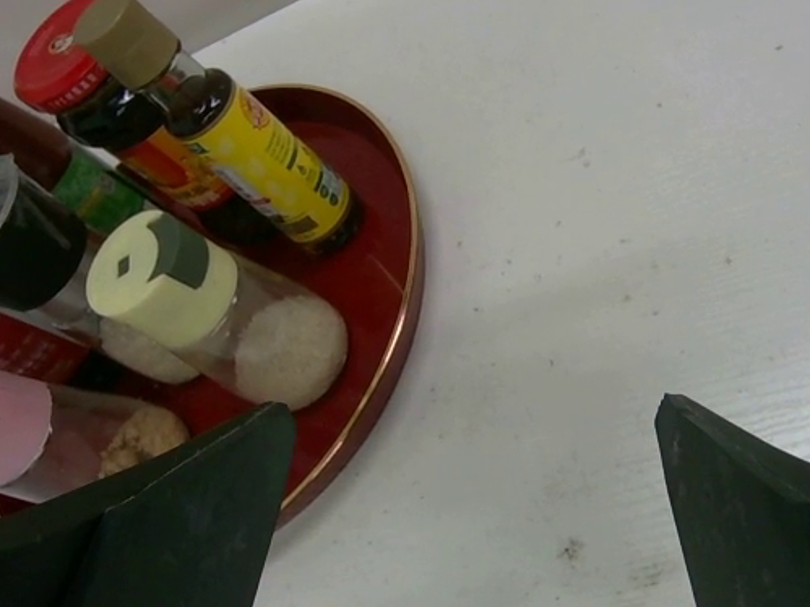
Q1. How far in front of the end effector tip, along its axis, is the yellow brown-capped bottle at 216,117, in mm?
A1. 164

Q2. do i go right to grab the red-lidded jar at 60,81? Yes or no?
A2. No.

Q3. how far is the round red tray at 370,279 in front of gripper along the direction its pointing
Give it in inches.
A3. 6.1

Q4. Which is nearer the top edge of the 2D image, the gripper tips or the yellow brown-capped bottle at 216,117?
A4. The yellow brown-capped bottle at 216,117.

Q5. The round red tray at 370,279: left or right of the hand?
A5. left

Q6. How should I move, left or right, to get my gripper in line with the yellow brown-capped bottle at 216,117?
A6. left

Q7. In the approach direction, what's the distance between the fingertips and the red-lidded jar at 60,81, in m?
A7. 0.174

